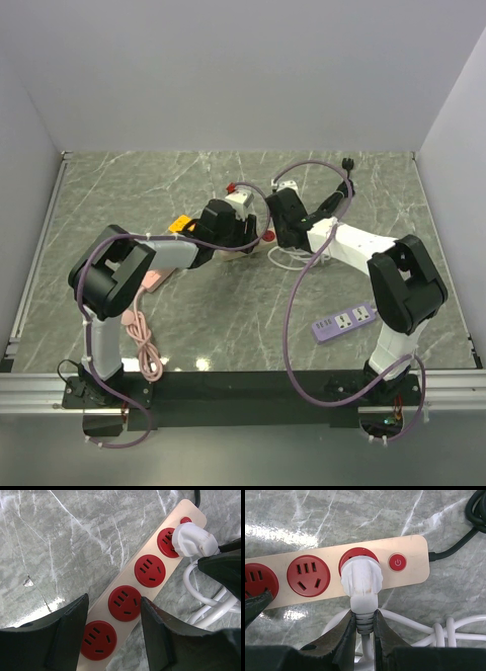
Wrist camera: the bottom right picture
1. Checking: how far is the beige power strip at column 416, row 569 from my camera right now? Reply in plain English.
Measured from the camera, the beige power strip at column 416, row 569 is 171 millimetres away.
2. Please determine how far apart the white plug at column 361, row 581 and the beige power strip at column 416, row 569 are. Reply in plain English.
The straight-line distance between the white plug at column 361, row 581 and the beige power strip at column 416, row 569 is 67 millimetres.
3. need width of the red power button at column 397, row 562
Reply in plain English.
To fit around the red power button at column 397, row 562, the fingers should spread 16 millimetres.
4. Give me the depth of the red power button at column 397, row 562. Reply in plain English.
Seen from the camera, the red power button at column 397, row 562 lies at a depth of 166 millimetres.
